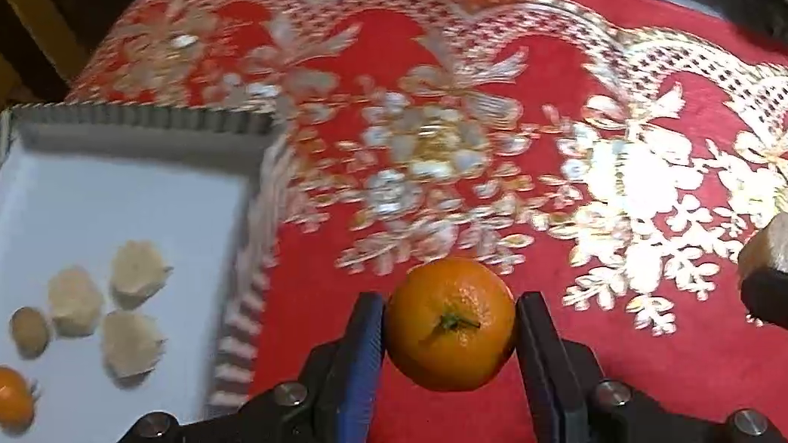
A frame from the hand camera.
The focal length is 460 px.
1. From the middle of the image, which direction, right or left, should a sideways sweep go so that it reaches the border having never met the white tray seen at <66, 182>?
right
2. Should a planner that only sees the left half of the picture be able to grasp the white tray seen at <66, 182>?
yes
